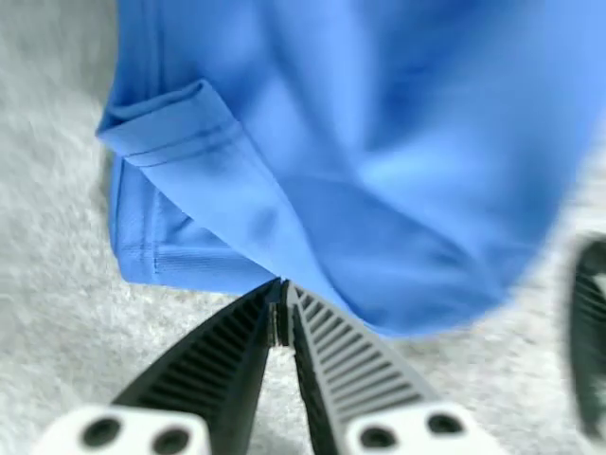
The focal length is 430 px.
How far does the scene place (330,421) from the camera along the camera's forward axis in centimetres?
7.4

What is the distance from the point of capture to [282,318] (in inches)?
4.45

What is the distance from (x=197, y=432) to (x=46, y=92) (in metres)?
0.16

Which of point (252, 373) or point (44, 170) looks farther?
point (44, 170)

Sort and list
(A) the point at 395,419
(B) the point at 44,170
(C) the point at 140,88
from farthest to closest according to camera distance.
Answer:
(B) the point at 44,170
(C) the point at 140,88
(A) the point at 395,419

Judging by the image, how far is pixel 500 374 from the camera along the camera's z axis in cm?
23.3

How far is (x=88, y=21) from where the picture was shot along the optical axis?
0.528 feet

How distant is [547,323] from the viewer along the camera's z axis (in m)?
0.21

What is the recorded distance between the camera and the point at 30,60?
0.17m

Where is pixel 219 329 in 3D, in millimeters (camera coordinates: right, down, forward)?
(-18, 24, 100)

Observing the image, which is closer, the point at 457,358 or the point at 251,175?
the point at 251,175

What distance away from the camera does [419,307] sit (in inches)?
7.14

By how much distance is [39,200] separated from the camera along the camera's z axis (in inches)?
7.65

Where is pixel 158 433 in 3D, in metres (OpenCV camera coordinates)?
(-0.022, 0.034, 0.070)

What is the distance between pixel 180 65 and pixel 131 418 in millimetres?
103

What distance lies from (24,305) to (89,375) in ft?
0.18

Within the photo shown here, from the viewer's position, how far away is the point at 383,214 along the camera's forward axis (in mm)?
162

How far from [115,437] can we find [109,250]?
149 millimetres

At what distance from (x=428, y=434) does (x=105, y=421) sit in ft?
0.17

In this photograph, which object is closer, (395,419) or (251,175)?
(395,419)

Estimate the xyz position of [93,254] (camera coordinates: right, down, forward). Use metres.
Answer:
(-0.096, 0.014, 0.205)

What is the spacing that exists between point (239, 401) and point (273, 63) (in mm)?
100

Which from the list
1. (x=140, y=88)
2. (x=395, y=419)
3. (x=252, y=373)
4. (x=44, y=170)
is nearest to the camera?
(x=395, y=419)
